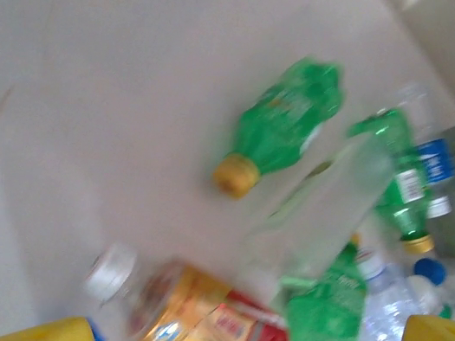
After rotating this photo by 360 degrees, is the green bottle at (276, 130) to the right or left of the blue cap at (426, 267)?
Left
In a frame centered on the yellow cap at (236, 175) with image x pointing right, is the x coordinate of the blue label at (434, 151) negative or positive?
Positive
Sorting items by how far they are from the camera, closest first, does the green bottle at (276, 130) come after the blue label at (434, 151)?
No
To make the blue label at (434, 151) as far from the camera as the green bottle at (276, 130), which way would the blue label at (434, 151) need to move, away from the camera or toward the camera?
Toward the camera
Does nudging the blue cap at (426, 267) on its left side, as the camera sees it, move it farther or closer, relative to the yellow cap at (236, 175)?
Farther
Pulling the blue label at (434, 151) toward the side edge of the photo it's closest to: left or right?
Right
